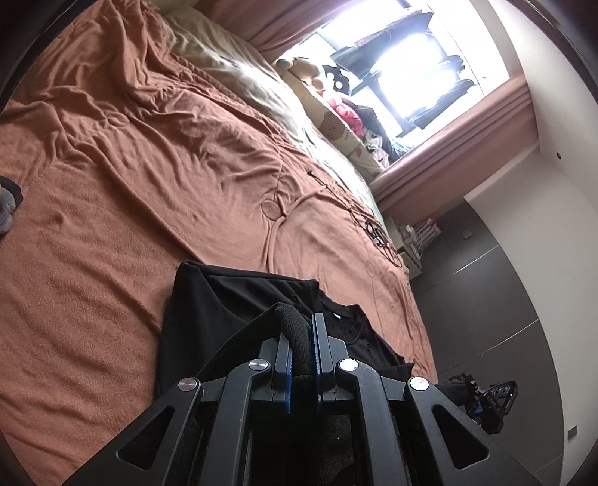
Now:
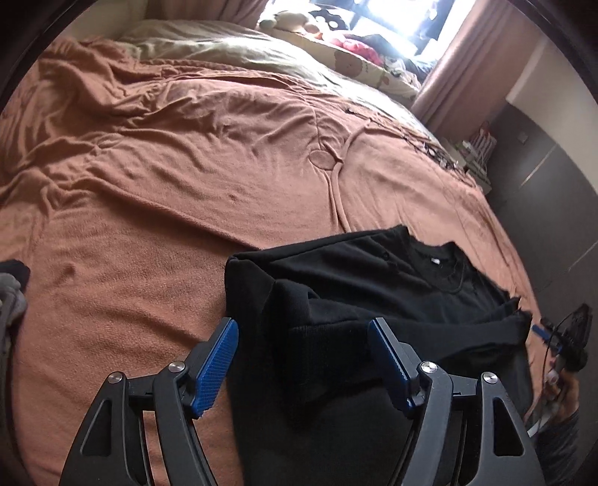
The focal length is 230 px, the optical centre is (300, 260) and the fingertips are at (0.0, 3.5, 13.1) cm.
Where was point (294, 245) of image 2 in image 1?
[228, 269]
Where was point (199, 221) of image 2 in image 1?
[167, 225]
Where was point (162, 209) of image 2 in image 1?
[143, 204]
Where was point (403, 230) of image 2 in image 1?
[314, 283]
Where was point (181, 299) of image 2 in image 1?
[140, 278]
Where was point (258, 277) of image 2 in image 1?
[200, 281]
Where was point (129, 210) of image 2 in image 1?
[117, 193]
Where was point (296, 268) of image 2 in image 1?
[225, 285]
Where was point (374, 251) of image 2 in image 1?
[286, 293]
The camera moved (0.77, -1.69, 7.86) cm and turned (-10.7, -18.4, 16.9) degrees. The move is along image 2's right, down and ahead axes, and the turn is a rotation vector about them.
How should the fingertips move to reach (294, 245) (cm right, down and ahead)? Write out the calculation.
Match in image 1: (228, 269)
Lens distortion: too large to triangulate
Depth by eye ≈ 24.1 cm
Right of the camera = (x - centre x) · depth / focal length = (294 - 300) · 24.1 / 230 = -0.6 cm
Down from the camera = (y - centre y) · depth / focal length = (245 - 260) · 24.1 / 230 = -1.6 cm
From the fingertips = (right, down, depth) - fingertips = (-0.6, -1.6, 24.1) - (0.0, 3.5, 13.1) = (-0.6, -5.1, 11.0) cm
If I closed now, would that point be between the fingertips? no
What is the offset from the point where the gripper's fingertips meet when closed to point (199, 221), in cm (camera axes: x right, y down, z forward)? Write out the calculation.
Match in image 1: (167, 225)
Lens distortion: too large to triangulate
Depth by eye ≈ 21.2 cm
Right of the camera ≈ -10.0 cm
Down from the camera ≈ -3.9 cm
From the fingertips = (right, down, depth) - fingertips = (-10.0, -3.9, 21.2) - (0.0, 3.5, 13.1) = (-10.0, -7.4, 8.1) cm
If I closed now, would that point be between the fingertips? no
